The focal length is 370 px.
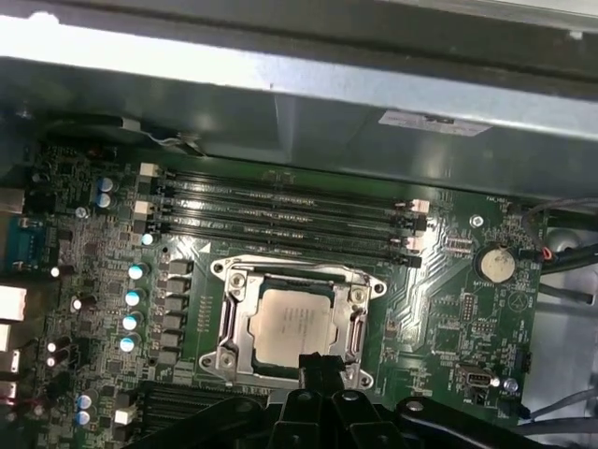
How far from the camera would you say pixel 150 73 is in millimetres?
67

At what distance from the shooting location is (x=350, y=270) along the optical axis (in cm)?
21.8

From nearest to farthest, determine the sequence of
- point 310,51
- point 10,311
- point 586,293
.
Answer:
point 310,51
point 10,311
point 586,293

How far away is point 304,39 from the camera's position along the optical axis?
0.219 ft

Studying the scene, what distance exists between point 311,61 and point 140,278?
18.8cm

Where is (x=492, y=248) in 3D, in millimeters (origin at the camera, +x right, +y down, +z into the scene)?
(115, 11, 217)

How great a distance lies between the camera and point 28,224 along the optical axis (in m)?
0.212

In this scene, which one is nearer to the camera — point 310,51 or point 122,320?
point 310,51

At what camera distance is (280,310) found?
21.2 centimetres

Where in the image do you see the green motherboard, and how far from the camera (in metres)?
[448,309], 0.223 metres

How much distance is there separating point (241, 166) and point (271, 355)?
0.364ft

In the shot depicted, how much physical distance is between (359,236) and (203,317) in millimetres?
104

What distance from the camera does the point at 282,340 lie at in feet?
0.699

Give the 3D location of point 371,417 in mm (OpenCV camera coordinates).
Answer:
(20, 52, 101)

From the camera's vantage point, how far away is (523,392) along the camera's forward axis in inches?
9.40

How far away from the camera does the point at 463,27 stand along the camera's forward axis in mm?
66

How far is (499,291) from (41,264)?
27.5cm

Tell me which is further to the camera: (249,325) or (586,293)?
(586,293)
